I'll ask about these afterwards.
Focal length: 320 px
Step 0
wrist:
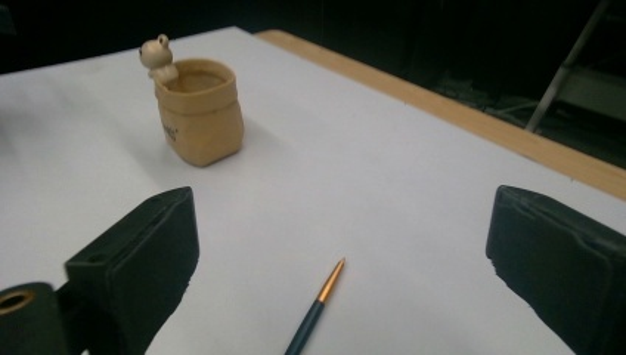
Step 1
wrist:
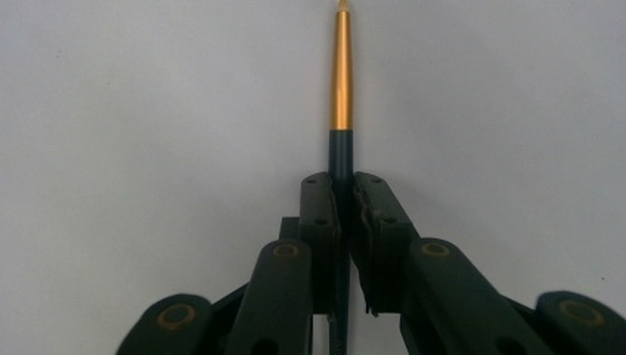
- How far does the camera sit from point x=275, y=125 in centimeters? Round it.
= 11
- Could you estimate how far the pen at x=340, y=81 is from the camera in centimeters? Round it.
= 10
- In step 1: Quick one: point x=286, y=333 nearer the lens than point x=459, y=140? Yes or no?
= yes
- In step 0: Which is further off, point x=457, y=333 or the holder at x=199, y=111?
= holder at x=199, y=111
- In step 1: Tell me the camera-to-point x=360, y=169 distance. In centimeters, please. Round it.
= 10
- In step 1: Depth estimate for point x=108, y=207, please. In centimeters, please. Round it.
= 11
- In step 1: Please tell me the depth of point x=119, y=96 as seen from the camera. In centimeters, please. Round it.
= 11
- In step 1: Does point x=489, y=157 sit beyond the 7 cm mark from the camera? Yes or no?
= yes
